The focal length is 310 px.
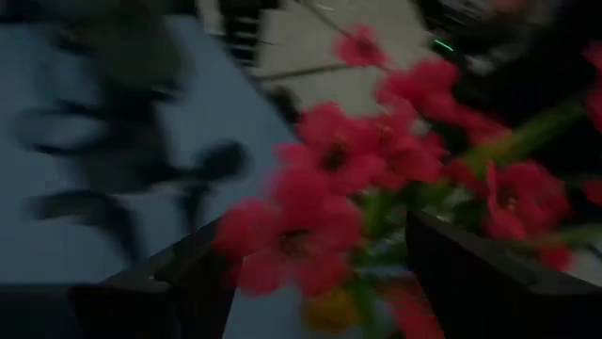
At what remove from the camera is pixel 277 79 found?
2.17m

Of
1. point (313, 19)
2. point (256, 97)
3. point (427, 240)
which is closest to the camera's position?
point (427, 240)

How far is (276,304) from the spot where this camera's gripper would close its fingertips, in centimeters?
31.1

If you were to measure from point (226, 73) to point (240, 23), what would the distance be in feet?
1.08

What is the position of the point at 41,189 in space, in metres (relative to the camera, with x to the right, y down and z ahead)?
(-0.351, 0.024, 0.405)

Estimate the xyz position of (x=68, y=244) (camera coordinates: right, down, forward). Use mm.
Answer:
(-288, 88, 369)

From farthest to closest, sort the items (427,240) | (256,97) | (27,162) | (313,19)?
(313,19)
(256,97)
(27,162)
(427,240)

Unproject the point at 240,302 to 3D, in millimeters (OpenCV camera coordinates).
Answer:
(-77, 160, 372)

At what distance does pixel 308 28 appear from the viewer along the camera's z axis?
2.79 meters

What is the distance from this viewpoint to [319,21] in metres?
2.94

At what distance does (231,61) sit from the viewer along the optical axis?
0.70 metres

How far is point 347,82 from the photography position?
237.8cm

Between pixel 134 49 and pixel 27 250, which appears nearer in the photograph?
pixel 134 49

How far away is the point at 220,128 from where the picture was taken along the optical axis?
55.3cm

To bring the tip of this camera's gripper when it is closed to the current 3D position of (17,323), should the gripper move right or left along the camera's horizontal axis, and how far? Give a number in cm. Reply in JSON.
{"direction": "left", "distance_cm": 4.4}

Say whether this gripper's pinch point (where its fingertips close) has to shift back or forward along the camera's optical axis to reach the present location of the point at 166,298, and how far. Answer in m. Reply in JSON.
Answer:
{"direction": "back", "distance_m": 0.055}

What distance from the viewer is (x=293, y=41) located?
2.58m

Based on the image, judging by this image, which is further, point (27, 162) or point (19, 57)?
point (19, 57)

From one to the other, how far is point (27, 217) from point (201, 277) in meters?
0.45

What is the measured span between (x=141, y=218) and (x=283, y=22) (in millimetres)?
2755

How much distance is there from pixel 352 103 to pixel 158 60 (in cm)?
208.2

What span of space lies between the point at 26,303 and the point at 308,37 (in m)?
2.92

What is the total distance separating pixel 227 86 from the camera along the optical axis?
0.64m

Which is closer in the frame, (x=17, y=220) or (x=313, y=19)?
(x=17, y=220)

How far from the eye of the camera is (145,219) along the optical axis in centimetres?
41.1

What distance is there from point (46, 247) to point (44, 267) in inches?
1.05

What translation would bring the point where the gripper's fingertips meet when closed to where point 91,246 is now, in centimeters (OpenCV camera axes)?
(-27.2, 7.3, 26.4)
